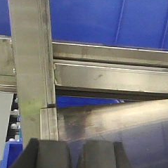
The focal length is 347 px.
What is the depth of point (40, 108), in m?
0.560
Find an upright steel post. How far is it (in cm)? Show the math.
Location: (28, 19)
Opposite edges: (12, 41), (50, 37)
Apparent size = sqrt((50 - 12)^2 + (41 - 37)^2) = 38 px
Real size: about 5.8 cm
Distance = focal length * real size / apparent size = 347 * 5.8 / 38 = 53.0 cm
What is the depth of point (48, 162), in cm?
9.9
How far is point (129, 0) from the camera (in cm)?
66.4
